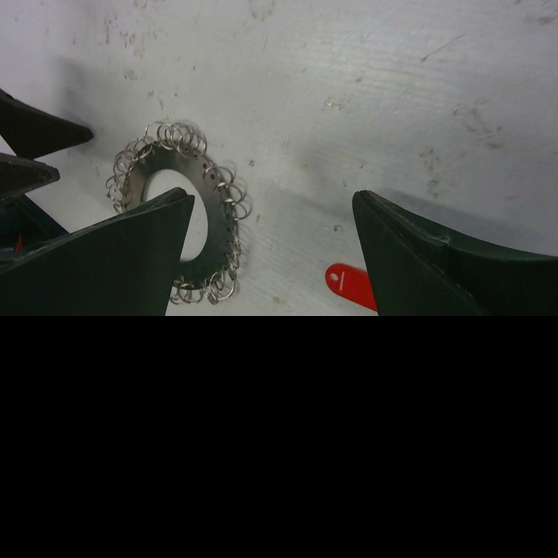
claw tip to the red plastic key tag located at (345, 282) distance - 9.2 cm
